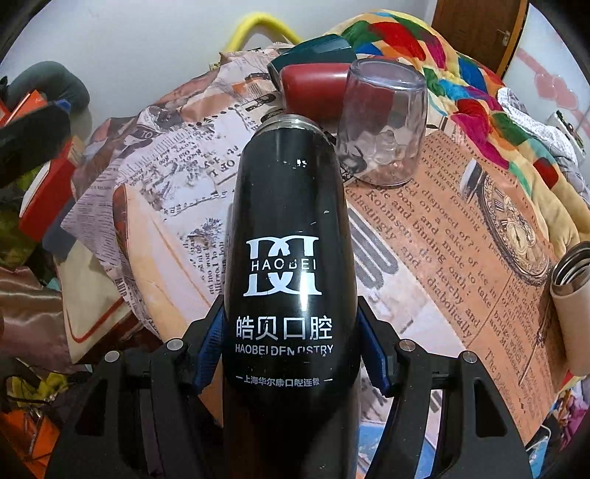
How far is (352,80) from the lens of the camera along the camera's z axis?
11.7cm

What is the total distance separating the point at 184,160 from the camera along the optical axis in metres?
0.19

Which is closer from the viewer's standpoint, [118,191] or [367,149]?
[367,149]

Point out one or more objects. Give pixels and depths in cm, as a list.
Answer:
- black cup (287, 235): 9.1 cm

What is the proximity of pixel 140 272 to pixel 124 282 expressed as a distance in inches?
8.25

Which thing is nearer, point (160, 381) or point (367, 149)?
point (160, 381)

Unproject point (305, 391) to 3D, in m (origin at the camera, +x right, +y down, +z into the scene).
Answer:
(0.006, 0.052, 0.068)

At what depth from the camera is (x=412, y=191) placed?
0.16m

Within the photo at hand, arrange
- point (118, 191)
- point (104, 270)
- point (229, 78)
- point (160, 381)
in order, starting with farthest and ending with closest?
point (229, 78), point (104, 270), point (118, 191), point (160, 381)

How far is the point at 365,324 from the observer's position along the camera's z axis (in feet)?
0.29

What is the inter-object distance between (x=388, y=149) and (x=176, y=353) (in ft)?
0.55

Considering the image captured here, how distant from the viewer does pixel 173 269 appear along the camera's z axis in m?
0.15

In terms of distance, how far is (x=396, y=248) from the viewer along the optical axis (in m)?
0.14

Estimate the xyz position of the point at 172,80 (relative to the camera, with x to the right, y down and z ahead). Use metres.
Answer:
(-0.565, -0.800, 0.792)

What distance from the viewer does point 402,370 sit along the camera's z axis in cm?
6.2

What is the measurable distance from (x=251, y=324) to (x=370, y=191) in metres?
0.13

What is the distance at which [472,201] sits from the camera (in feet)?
0.50

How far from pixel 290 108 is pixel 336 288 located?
160 millimetres
